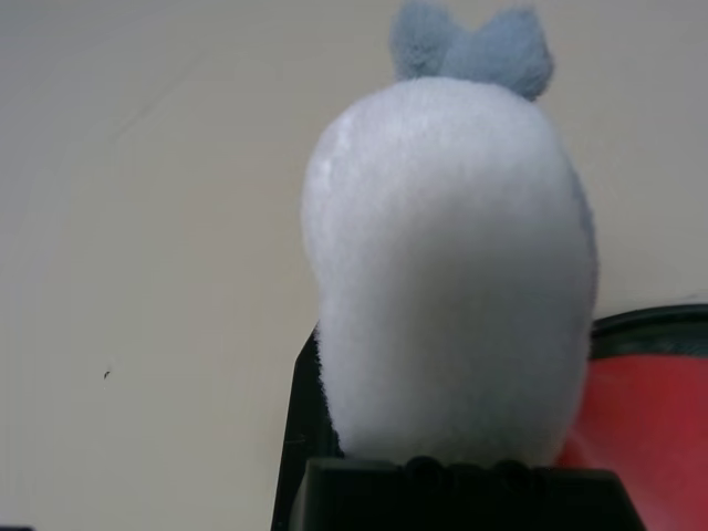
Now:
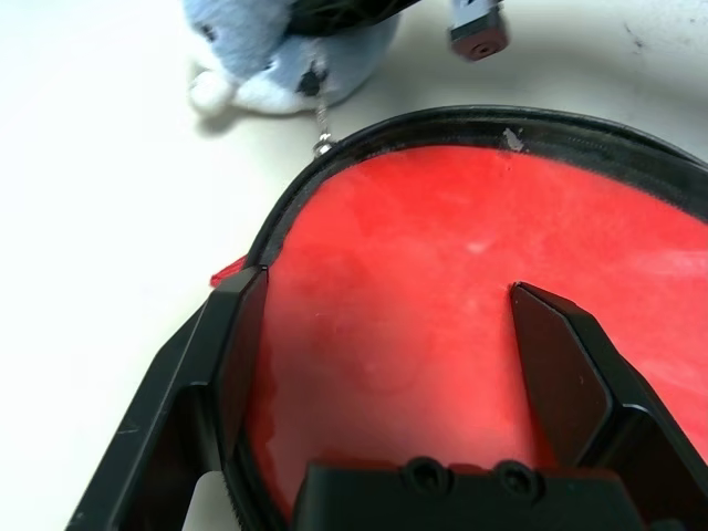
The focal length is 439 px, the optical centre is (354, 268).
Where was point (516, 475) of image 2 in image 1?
on the gripper
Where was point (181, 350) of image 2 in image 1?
on the gripper
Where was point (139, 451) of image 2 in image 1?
on the gripper
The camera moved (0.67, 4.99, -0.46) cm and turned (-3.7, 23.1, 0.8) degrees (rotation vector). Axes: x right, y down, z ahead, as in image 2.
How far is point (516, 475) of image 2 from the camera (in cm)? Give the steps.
Same point in image 1: it moves with the camera, so can't triangulate
Depth ~ 6.1 cm
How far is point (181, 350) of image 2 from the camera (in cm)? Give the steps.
Same point in image 1: it moves with the camera, so can't triangulate
Depth ~ 8.4 cm
